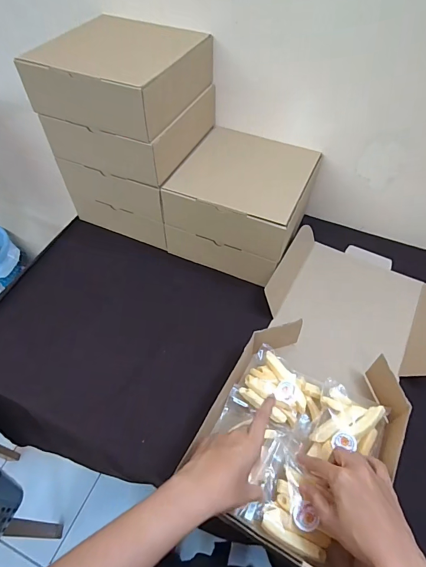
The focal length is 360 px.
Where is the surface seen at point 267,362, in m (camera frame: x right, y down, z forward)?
(0.077, 0.112, 0.505)

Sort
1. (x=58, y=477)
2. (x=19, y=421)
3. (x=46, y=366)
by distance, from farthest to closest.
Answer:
(x=58, y=477) > (x=19, y=421) > (x=46, y=366)

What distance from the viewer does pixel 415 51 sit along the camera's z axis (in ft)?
1.628

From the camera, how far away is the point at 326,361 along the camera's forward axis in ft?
1.778

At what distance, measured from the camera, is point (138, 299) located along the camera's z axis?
63.4 cm

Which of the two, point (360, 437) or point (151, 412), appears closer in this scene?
point (360, 437)

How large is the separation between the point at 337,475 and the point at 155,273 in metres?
0.438

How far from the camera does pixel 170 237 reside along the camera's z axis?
64.1cm

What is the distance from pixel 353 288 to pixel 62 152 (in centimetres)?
54.4

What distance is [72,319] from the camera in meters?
0.567

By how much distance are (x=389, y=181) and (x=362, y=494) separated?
19.30 inches

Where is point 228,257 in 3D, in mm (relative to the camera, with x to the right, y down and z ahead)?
(27, -44, 606)

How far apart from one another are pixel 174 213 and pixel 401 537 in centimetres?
49.4

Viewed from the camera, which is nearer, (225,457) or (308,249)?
(225,457)

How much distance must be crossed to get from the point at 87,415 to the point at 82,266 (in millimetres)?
236

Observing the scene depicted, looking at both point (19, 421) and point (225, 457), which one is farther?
point (19, 421)

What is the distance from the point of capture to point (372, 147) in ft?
1.944

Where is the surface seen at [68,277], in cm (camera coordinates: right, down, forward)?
(-23.6, -0.9, 58.4)

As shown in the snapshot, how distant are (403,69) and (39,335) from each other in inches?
26.42

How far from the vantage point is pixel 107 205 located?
2.169 ft

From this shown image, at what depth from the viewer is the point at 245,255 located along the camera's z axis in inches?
23.29

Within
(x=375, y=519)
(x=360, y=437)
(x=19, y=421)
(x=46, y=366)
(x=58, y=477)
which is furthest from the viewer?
(x=58, y=477)

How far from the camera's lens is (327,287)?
62.7cm
